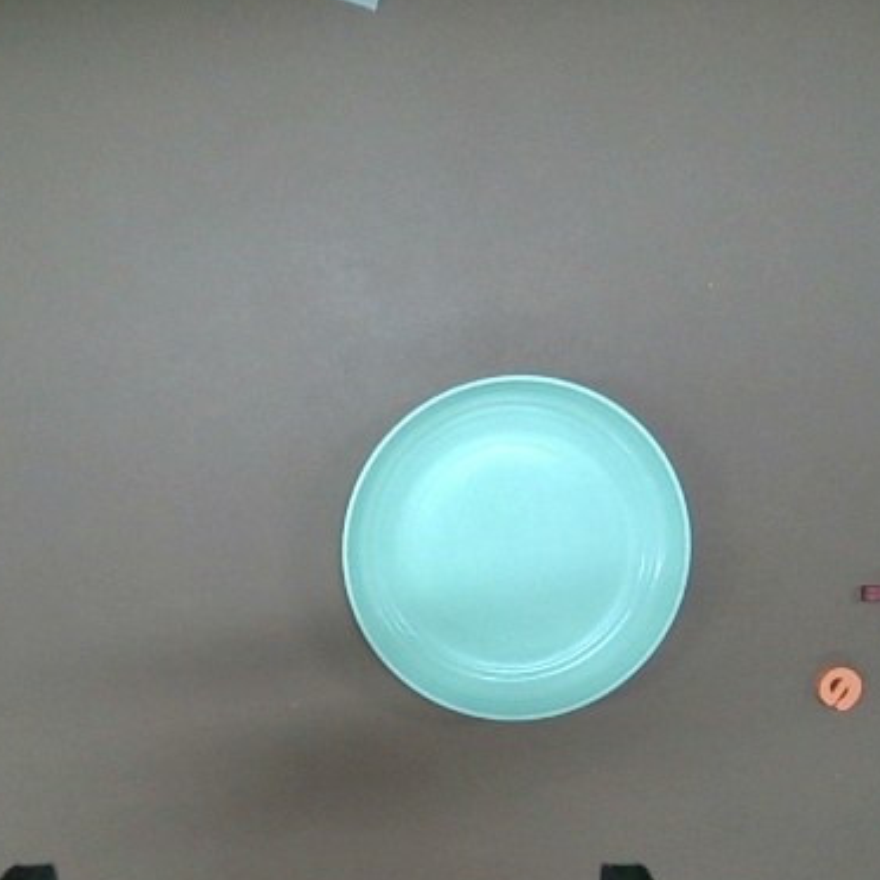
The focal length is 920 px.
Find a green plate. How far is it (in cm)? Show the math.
Pixel: (515, 550)
Endpoints: (343, 547), (690, 547)
Apparent span = 690 - 343 = 347 px
Actual span ≈ 19.7 cm
Distance = focal length × actual span / apparent span = 920 × 19.7 / 347 = 52.2 cm
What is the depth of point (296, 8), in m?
0.504
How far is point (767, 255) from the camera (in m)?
0.523
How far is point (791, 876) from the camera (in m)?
0.569
